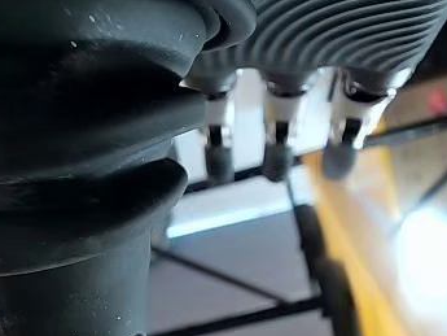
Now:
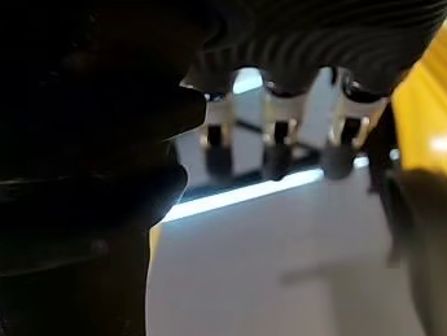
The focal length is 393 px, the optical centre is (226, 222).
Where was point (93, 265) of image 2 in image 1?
on the gripper
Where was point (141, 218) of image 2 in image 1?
on the gripper
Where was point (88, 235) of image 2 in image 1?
on the gripper
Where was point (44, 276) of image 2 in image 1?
on the gripper
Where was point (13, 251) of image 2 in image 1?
on the gripper
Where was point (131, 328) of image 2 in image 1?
on the gripper
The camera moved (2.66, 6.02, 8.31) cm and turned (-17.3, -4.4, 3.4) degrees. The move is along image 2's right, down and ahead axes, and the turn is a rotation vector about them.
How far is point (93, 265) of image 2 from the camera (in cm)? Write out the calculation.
Same point in image 1: it moves with the camera, so can't triangulate
Estimated depth ~ 6.6 cm
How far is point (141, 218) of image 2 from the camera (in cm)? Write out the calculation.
Same point in image 1: it moves with the camera, so can't triangulate
Estimated depth ~ 6.7 cm
